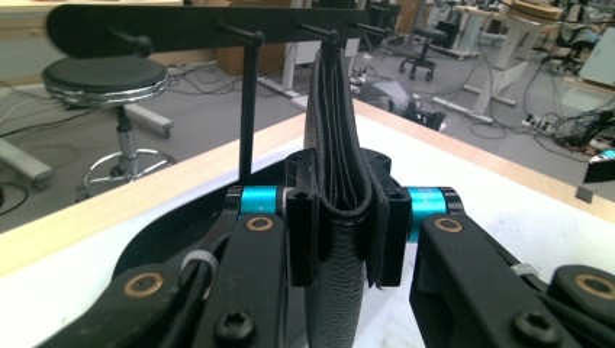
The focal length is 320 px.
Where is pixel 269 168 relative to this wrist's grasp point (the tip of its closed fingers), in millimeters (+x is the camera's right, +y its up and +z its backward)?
(-52, 13, -235)

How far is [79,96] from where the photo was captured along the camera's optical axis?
812 millimetres

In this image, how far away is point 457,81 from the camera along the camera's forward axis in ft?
10.659

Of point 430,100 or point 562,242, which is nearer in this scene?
point 562,242

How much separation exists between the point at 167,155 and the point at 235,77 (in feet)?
4.244

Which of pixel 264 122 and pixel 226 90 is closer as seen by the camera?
pixel 264 122

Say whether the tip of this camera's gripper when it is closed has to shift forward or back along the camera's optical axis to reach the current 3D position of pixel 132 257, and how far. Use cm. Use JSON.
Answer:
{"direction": "forward", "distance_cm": 12.5}

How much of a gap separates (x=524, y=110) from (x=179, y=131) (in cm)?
288.1

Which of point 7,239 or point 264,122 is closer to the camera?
point 7,239

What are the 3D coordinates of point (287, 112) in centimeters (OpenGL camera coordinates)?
(-12.9, 40.1, -204.7)

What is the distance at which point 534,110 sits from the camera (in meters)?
2.792

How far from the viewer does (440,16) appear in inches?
157.65

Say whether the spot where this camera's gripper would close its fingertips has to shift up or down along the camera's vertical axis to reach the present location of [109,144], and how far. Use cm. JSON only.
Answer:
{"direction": "up", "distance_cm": 14.8}

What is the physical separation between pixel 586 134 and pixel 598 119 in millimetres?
130

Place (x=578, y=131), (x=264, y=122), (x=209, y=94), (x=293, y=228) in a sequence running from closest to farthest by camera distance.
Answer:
(x=293, y=228) < (x=264, y=122) < (x=209, y=94) < (x=578, y=131)

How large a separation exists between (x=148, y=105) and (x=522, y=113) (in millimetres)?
2990

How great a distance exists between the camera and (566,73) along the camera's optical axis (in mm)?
4071

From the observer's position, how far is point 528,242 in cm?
35.6

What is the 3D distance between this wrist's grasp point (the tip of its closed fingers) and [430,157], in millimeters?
420

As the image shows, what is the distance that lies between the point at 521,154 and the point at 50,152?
266.2cm

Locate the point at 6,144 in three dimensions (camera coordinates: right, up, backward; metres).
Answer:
(-1.217, 0.121, -1.264)

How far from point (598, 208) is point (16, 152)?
69.04 inches

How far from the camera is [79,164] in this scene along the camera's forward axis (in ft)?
4.318

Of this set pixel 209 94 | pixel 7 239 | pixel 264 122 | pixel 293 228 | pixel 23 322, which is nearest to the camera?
pixel 293 228

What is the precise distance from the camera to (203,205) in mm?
295

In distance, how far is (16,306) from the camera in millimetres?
220

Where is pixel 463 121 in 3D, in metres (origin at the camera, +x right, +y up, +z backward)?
(1.217, 0.415, -2.453)
